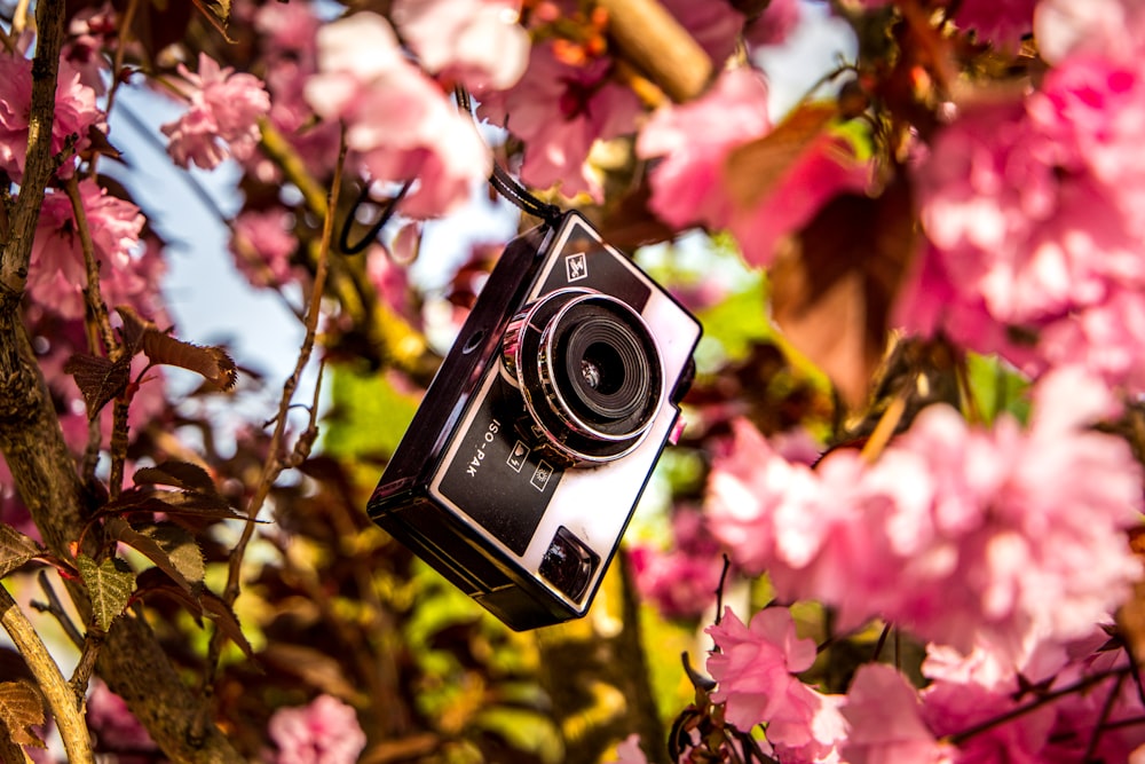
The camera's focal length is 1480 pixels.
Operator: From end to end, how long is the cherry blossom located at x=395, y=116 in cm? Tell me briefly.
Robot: 4.6cm or so.
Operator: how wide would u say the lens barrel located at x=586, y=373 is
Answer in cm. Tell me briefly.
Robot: I'd say 5.2cm.
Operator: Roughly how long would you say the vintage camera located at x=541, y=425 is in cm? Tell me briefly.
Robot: around 11.2cm
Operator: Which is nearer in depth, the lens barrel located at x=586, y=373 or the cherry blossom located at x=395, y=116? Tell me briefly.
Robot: Should be the cherry blossom.
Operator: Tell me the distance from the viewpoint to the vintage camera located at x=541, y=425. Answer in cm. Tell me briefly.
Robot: 43.1cm.
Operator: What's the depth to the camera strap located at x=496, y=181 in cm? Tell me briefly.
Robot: 41.1cm.
